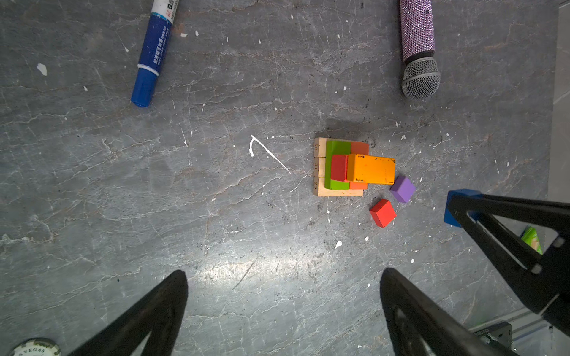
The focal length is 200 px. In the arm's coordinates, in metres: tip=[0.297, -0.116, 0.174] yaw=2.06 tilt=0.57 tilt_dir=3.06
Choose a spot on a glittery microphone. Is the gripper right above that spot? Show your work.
Glittery microphone: at (419, 46)
Spot straight below the gripper: (239, 213)
Gap right in the picture ≈ 0.253 m
Gap up in the picture ≈ 0.218 m
Picture right, in the arm's axes = (cos(yaw), sin(yaw)) = (cos(2.06), sin(2.06)) = (-0.470, 0.883)
Picture up, in the arm's axes = (-sin(yaw), cos(yaw)) = (-0.883, -0.470)
Move = gap right × picture right + gap up × picture up = 0.253 × (-0.470, 0.883) + 0.218 × (-0.883, -0.470) = (-0.311, 0.121) m
Goal = tip + move = (0.297, -0.116) + (-0.311, 0.121) = (-0.014, 0.005) m
Length of the move = √((-0.311)² + 0.121²) = 0.334 m
Lined up (within 0.02 m)? 0.334 ≥ 0.02, so no
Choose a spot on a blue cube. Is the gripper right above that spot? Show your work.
Blue cube: at (449, 219)
Spot straight below the gripper: (239, 213)
Gap right in the picture ≈ 0.177 m
Gap up in the picture ≈ 0.005 m, after correcting for the viewing angle (in raw pixels, the point is below the landing spot)
Picture right, in the arm's axes = (cos(yaw), sin(yaw)) = (cos(2.06), sin(2.06)) = (-0.470, 0.883)
Picture up, in the arm's axes = (-sin(yaw), cos(yaw)) = (-0.883, -0.470)
Move = gap right × picture right + gap up × picture up = 0.177 × (-0.470, 0.883) + 0.005 × (-0.883, -0.470) = (-0.088, 0.154) m
Goal = tip + move = (0.297, -0.116) + (-0.088, 0.154) = (0.209, 0.038) m
Length of the move = √((-0.088)² + 0.154²) = 0.177 m
Lined up (within 0.02 m)? 0.177 ≥ 0.02, so no
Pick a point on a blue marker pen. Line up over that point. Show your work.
Blue marker pen: at (150, 55)
Spot straight below the gripper: (239, 213)
Gap right in the picture ≈ -0.089 m
Gap up in the picture ≈ 0.158 m
Picture right, in the arm's axes = (cos(yaw), sin(yaw)) = (cos(2.06), sin(2.06)) = (-0.470, 0.883)
Picture up, in the arm's axes = (-sin(yaw), cos(yaw)) = (-0.883, -0.470)
Move = gap right × picture right + gap up × picture up = -0.089 × (-0.470, 0.883) + 0.158 × (-0.883, -0.470) = (-0.098, -0.153) m
Goal = tip + move = (0.297, -0.116) + (-0.098, -0.153) = (0.199, -0.269) m
Length of the move = √((-0.098)² + (-0.153)²) = 0.182 m
Lined up before moving (within 0.02 m)? 0.182 ≥ 0.02, so no
